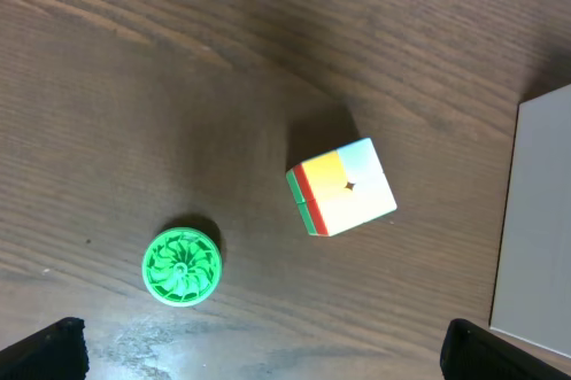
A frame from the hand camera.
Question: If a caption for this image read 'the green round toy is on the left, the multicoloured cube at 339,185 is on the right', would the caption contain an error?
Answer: no

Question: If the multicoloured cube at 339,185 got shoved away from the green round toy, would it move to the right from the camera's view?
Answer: yes

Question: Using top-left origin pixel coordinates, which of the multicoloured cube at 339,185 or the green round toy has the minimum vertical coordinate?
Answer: the multicoloured cube

